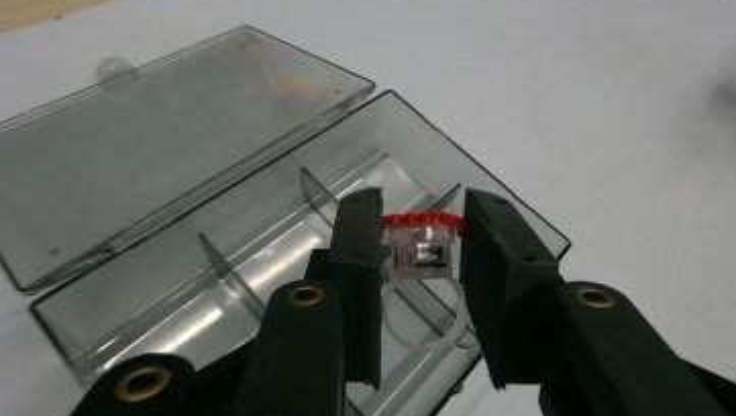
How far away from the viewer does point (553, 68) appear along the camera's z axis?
1.142 feet

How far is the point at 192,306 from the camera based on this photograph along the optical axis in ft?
0.659

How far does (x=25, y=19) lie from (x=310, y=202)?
0.218 meters

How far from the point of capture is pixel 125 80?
0.855ft

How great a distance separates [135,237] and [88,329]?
0.048 m

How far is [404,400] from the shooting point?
198mm

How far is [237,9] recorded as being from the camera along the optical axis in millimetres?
316

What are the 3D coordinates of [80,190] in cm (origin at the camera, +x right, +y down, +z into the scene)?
(-13.1, -0.8, 20.3)

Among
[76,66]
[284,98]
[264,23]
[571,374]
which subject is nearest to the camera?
[571,374]

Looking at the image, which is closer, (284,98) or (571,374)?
(571,374)

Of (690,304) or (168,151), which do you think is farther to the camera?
(690,304)

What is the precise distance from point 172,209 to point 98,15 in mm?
193

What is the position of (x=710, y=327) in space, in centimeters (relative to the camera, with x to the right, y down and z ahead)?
(19.7, 6.9, 24.7)

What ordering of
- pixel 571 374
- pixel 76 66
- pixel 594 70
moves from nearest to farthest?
pixel 571 374 < pixel 76 66 < pixel 594 70

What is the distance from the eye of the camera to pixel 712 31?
43.0 centimetres

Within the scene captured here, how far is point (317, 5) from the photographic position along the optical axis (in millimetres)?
335

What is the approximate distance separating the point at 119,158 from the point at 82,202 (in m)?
0.032

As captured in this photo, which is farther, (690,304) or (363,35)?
(363,35)

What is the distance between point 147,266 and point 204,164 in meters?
0.053

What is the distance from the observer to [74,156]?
0.724 feet

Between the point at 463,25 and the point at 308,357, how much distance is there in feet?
1.162

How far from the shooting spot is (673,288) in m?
0.257

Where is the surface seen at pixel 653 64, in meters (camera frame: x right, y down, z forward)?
(0.253, -0.128, 0.378)
